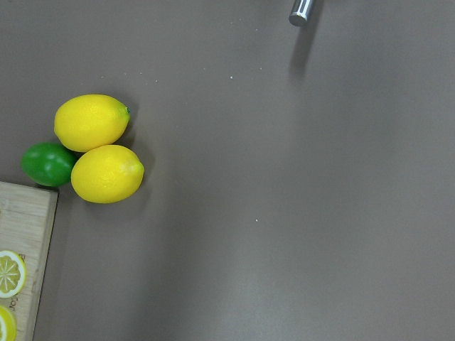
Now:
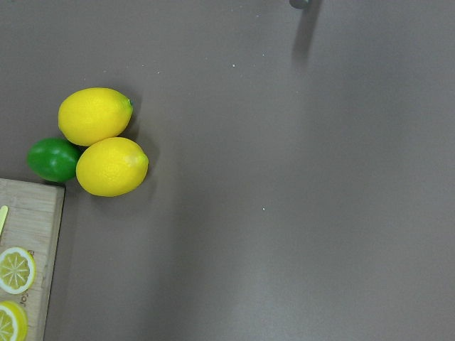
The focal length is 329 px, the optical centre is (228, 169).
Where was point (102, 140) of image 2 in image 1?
[98, 147]
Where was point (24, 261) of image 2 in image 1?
[15, 264]
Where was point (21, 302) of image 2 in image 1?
[11, 306]
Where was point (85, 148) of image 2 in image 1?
[81, 154]
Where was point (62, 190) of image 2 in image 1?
[55, 194]
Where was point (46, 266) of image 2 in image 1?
[37, 271]
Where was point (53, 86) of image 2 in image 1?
[50, 89]
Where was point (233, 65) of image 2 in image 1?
[231, 77]
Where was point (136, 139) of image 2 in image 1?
[132, 146]
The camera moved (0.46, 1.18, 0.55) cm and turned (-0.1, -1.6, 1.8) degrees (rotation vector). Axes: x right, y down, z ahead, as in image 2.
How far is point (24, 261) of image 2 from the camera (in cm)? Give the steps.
Same point in image 1: (15, 264)
Lens distortion: small
With the camera's turn undone = (15, 264) rotated by (0.1, 1.6, -1.8) degrees = (31, 268)
Disparity in x = 31 - 24 = 7 px, too small to triangulate
Estimated depth ≈ 41.5 cm
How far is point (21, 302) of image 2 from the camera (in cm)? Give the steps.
Same point in image 1: (11, 306)
Lens distortion: small
With the camera's turn undone = (11, 306) rotated by (0.1, 1.6, -1.8) degrees = (28, 309)
Disparity in x = 28 - 21 = 7 px, too small to triangulate
Estimated depth ≈ 41.3 cm
